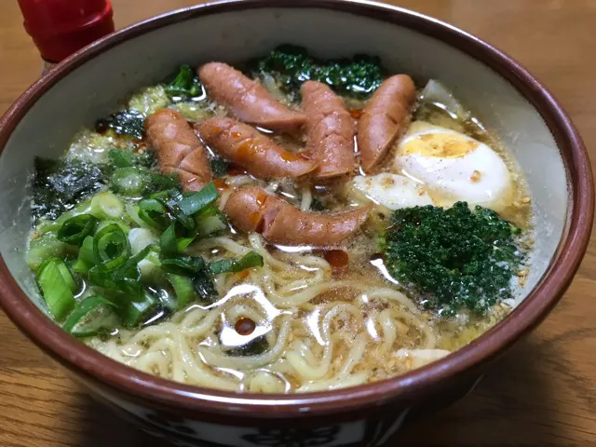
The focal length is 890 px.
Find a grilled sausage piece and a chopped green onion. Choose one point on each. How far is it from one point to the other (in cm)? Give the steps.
Grilled sausage piece: at (291, 219), depth ≈ 29.7 cm
Chopped green onion: at (57, 287), depth ≈ 27.5 cm
Difference across the image ≈ 7.5 cm
Depth difference = 29.7 − 27.5 = 2.2 cm
Total distance = √(difference across the image² + depth difference²) = √(7.5² + 2.2²) = 7.8 cm
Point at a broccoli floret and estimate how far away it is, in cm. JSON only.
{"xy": [453, 256], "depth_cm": 28.8}
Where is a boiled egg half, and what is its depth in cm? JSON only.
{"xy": [453, 167], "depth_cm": 31.5}
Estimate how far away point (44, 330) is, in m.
0.235
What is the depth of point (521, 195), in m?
0.311
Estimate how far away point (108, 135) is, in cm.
33.7
